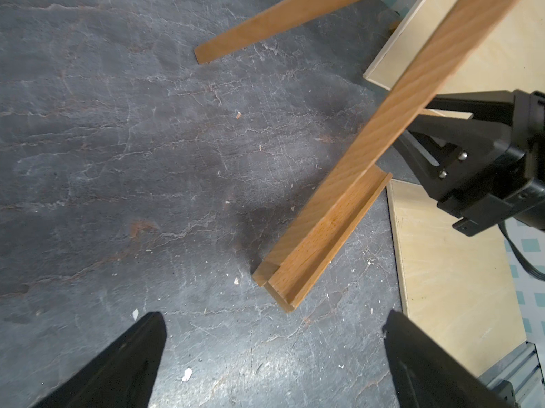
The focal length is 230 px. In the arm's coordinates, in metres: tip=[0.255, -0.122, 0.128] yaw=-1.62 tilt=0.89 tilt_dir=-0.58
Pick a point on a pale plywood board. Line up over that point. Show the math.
Pale plywood board: at (458, 298)
Spot straight below the gripper: (198, 294)
Error right in the picture ≈ 0.431 m
Error up in the picture ≈ -0.034 m
Picture right, in the arm's axes = (cos(yaw), sin(yaw)) = (cos(-1.62), sin(-1.62)) = (-0.049, -0.999)
Picture up, in the arm's axes = (-sin(yaw), cos(yaw)) = (0.999, -0.049)
Move = error right · picture right + error up · picture up = 0.431 · (-0.049, -0.999) + (-0.034) · (0.999, -0.049) = (-0.055, -0.429) m
Goal = tip + move = (0.255, -0.122) + (-0.055, -0.429) = (0.200, -0.551) m
Distance to move = √((-0.055)² + (-0.429)²) = 0.433 m
Already lined up (within 0.02 m)? 0.433 ≥ 0.02, so no
